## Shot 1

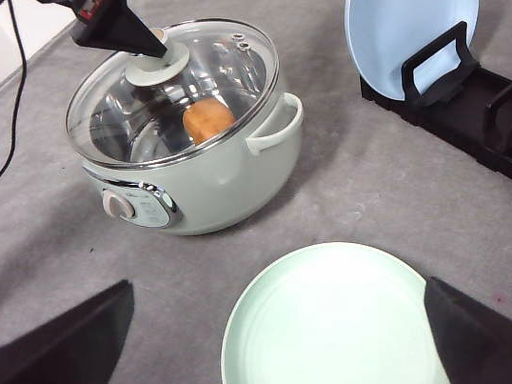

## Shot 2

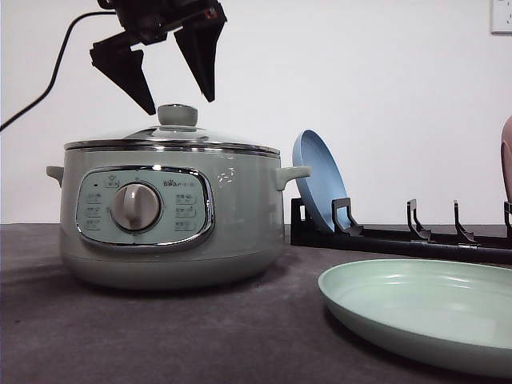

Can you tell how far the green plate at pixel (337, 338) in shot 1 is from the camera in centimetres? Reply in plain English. Close to 38.4 centimetres.
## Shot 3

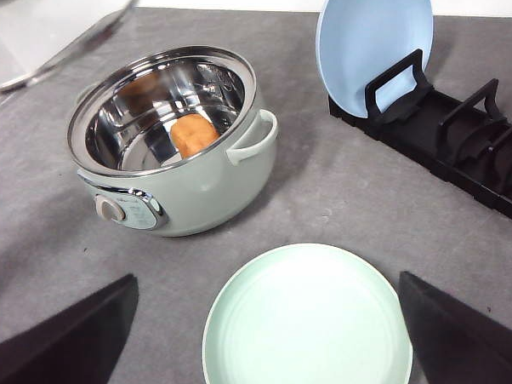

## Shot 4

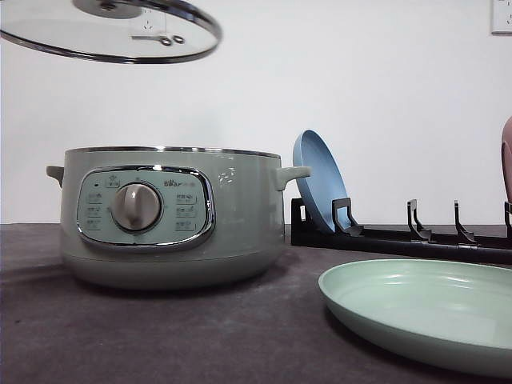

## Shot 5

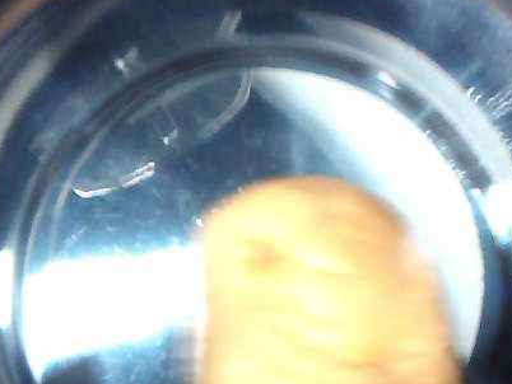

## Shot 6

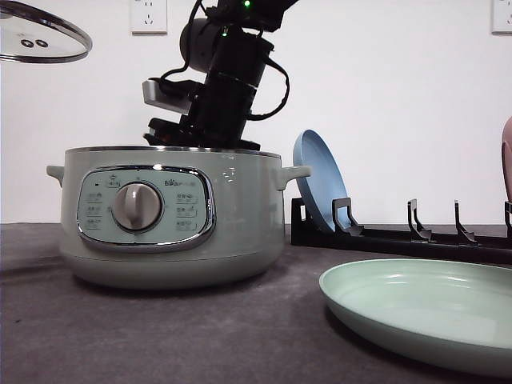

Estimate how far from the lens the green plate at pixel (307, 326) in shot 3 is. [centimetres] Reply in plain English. It's 38.7 centimetres away.
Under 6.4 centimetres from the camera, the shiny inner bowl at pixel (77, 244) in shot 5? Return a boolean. False
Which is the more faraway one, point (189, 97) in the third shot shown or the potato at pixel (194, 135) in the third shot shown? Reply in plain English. Point (189, 97) in the third shot shown, by depth.
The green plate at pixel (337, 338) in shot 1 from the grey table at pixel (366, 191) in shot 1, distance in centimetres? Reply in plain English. Approximately 17.4 centimetres.
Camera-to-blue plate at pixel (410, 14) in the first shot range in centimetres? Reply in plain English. 51.6 centimetres, roughly.
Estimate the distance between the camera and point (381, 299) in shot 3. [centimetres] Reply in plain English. The camera is 38.1 centimetres from point (381, 299) in shot 3.
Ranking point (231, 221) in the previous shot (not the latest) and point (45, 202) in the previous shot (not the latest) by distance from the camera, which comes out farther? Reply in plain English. Point (45, 202) in the previous shot (not the latest) lies farther out.
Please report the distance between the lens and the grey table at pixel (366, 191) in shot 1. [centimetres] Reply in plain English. Close to 48.4 centimetres.
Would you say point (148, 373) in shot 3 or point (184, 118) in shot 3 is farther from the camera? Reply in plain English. It would be point (184, 118) in shot 3.
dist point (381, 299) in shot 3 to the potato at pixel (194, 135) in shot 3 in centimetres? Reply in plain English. About 28.4 centimetres apart.
